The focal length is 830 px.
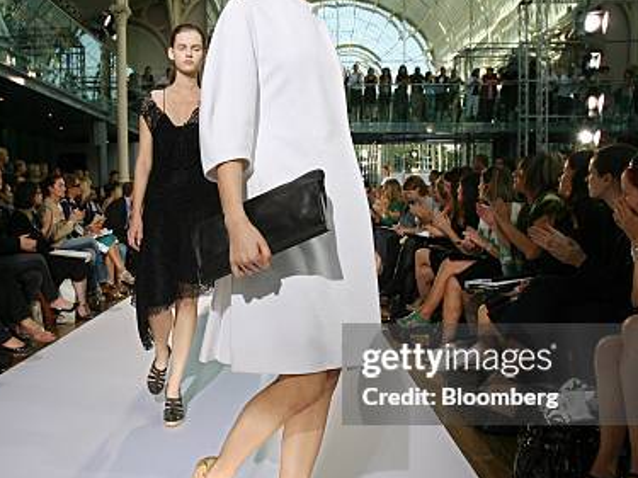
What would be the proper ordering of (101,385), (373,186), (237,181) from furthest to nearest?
(373,186) → (101,385) → (237,181)

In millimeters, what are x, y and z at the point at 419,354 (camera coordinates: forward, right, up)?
(5465, 648, -753)

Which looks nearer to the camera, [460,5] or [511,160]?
[511,160]

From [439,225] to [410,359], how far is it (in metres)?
0.91

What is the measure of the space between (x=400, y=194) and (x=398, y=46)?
13135 millimetres

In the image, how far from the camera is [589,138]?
43.2ft

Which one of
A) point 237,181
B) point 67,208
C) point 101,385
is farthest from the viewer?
point 67,208

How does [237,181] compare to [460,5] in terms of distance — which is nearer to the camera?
[237,181]

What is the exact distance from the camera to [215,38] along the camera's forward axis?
6.55 ft

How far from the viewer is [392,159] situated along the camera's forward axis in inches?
733

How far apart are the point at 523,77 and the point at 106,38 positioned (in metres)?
10.5

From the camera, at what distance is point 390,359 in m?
5.40

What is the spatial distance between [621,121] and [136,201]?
1092cm

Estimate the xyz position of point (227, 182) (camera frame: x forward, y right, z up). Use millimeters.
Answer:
(1902, -211, 129)

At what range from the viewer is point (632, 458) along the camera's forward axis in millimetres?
2693

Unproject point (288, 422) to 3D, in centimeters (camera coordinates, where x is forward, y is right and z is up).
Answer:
(208, -8, -46)

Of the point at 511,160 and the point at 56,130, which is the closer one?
the point at 511,160

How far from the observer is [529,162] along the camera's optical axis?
4769mm

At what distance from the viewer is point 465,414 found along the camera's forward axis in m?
4.13

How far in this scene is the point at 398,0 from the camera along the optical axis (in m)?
25.6

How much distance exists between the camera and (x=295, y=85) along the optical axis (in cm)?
197

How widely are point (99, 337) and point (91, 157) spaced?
1826 cm

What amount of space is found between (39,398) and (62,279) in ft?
10.1
